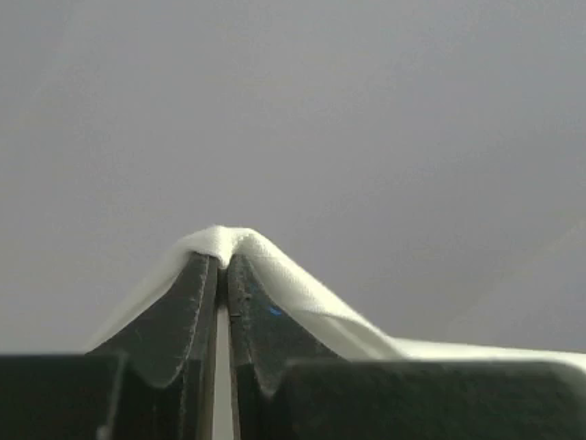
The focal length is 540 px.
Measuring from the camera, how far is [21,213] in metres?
0.403

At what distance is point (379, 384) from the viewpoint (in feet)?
0.114

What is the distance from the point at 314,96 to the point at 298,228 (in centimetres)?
17.4

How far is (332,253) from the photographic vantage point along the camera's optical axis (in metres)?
0.656

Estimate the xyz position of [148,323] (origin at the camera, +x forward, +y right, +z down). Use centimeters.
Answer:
(9.1, -2.5, 1.8)

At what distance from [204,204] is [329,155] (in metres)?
0.130

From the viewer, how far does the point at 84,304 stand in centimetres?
51.8

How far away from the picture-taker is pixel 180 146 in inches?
16.94

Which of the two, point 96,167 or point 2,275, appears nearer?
point 96,167

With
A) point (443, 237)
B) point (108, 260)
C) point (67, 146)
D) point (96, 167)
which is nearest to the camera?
point (67, 146)

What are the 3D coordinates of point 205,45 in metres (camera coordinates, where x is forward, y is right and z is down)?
(0.373, -0.062, -0.124)

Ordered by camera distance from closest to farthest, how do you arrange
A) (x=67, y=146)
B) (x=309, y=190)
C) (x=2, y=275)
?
(x=67, y=146) < (x=2, y=275) < (x=309, y=190)

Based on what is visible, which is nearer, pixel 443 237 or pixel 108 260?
pixel 108 260

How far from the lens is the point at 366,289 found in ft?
2.498

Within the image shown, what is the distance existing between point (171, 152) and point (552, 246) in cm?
69.9

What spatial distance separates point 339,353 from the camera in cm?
8.3

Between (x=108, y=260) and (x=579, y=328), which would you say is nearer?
(x=108, y=260)

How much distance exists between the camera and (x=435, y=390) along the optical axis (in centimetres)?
3.5

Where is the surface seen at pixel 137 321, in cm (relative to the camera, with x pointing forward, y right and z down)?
(9.2, -2.7, 1.8)

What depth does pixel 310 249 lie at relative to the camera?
2.063ft

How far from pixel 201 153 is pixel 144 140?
0.055 m

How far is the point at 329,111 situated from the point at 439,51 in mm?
110

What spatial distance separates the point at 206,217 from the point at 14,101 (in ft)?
0.706
